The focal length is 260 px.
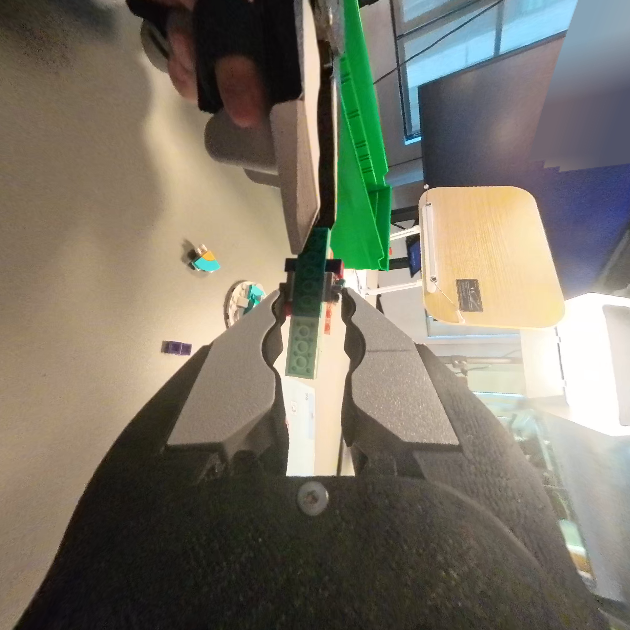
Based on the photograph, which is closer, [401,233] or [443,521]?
[443,521]

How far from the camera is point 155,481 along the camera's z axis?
5.6cm

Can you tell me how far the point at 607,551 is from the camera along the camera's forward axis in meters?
3.13

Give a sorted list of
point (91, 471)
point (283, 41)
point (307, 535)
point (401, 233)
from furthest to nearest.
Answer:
point (401, 233) → point (91, 471) → point (283, 41) → point (307, 535)

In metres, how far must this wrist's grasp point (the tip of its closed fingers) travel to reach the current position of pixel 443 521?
0.12

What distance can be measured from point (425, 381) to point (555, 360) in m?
0.77

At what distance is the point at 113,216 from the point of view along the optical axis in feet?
0.50

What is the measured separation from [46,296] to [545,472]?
686.9 cm

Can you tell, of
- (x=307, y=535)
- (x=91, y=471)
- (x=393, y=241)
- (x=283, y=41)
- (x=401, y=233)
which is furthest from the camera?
(x=393, y=241)

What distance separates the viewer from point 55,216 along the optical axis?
0.13 meters

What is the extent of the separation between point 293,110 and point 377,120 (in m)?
0.38

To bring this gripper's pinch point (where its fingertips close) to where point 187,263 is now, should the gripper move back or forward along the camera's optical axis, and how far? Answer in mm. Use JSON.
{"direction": "forward", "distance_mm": 42}

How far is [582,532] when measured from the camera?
10.783ft

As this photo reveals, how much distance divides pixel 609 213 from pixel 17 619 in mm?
2141

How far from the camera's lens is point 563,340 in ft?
2.02

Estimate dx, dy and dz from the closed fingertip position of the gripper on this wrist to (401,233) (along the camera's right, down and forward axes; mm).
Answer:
(204, -179, 472)

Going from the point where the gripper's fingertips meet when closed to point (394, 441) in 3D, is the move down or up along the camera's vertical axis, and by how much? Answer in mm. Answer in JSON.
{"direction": "down", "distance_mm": 44}

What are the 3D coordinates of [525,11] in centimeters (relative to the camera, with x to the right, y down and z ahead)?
(148.1, -212.8, 185.6)

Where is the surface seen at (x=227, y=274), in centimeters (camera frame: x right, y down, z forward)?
(-7.7, -3.6, 23.4)

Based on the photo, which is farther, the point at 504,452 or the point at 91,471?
the point at 91,471

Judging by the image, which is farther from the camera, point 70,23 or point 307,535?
point 70,23

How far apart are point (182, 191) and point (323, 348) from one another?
11.38 inches

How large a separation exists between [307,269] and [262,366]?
71mm

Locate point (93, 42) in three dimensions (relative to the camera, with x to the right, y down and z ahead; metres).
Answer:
(-0.123, -0.151, 0.147)

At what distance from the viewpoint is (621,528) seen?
317.9 cm

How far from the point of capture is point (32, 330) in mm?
118

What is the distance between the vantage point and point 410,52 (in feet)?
6.78
